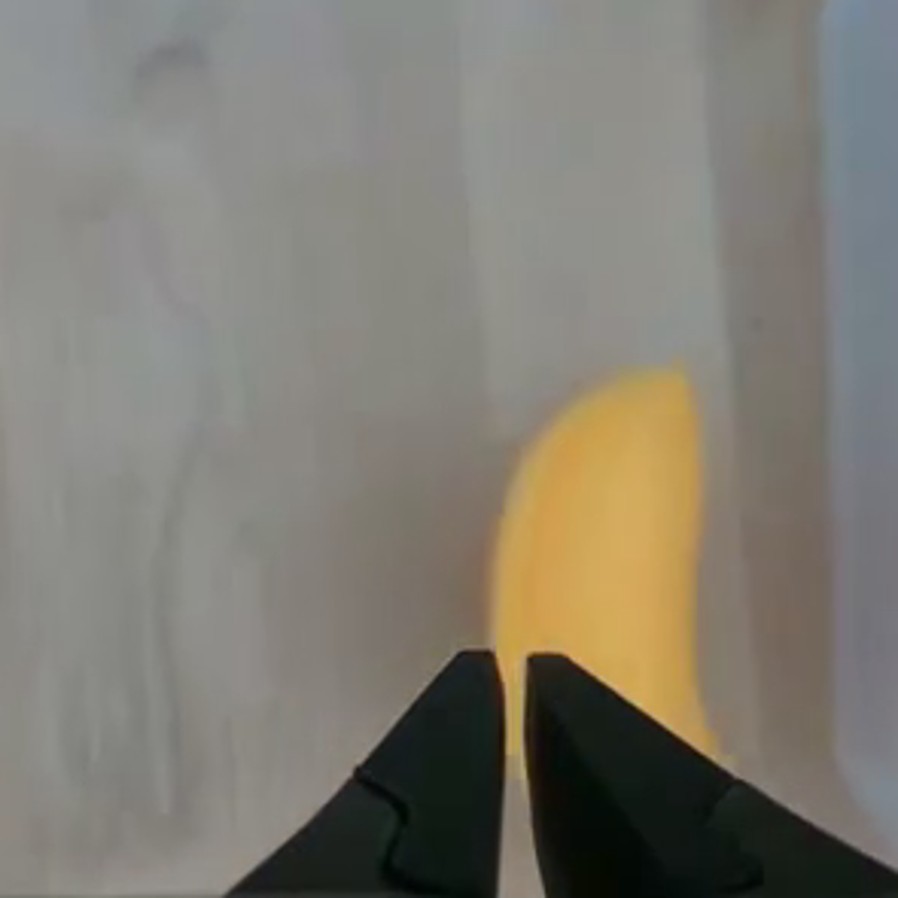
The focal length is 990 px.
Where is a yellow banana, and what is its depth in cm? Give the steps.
Location: (595, 567)
Opposite edges: (495, 571), (696, 562)
Size in the image = sqrt((696 - 495)**2 + (571 - 562)**2) = 201 px
True size ~ 3.4 cm
Depth = focal length * true size / size in the image = 990 * 3.4 / 201 = 16.7 cm
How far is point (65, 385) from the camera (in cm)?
18.7
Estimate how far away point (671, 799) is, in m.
0.071
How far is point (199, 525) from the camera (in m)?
0.188
